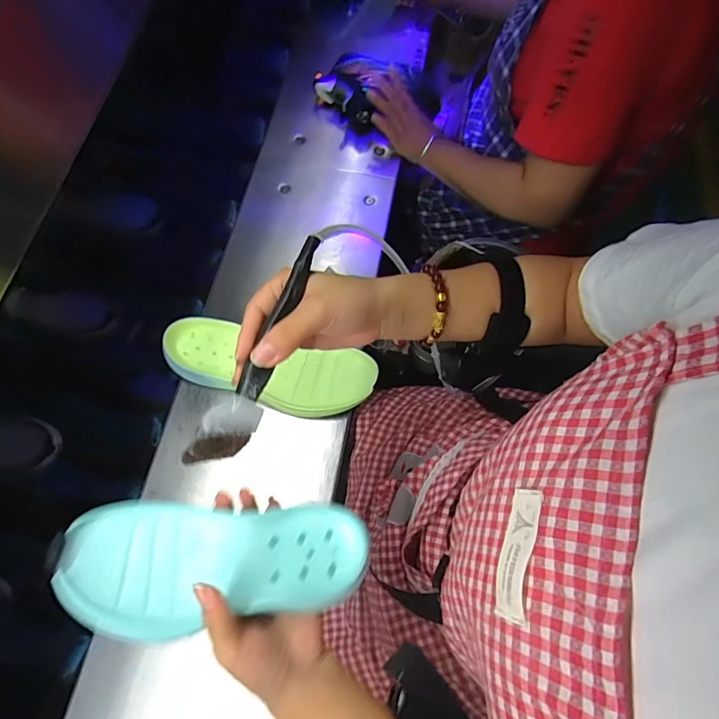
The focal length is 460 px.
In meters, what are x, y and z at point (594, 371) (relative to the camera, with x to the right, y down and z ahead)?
(0.139, 0.007, 0.270)

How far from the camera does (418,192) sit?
0.917 m

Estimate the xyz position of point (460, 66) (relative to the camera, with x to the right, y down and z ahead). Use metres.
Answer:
(0.252, -0.728, 1.135)

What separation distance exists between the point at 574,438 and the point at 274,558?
222 mm

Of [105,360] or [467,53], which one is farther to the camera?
[467,53]

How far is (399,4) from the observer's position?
919 mm

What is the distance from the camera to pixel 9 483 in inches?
23.73

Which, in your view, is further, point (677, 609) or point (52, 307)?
point (52, 307)

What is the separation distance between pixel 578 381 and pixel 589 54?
0.414 meters

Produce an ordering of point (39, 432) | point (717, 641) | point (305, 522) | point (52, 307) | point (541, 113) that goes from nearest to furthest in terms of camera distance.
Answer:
1. point (717, 641)
2. point (305, 522)
3. point (541, 113)
4. point (39, 432)
5. point (52, 307)

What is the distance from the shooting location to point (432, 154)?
73.6cm

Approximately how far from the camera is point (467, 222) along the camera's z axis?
2.820 feet

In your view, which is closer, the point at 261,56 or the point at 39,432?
the point at 39,432

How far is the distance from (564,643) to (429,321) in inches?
8.73

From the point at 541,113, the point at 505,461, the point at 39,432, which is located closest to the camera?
the point at 505,461

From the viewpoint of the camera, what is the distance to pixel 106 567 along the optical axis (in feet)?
0.964

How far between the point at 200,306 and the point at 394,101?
0.458 m

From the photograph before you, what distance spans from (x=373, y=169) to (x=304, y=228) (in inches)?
7.64

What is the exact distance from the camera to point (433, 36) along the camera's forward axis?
99.9cm

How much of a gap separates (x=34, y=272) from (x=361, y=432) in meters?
0.538

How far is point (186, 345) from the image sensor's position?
62.0cm

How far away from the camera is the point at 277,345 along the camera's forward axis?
0.972 feet

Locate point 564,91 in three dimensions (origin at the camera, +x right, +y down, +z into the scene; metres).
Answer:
(0.231, -0.303, 0.515)
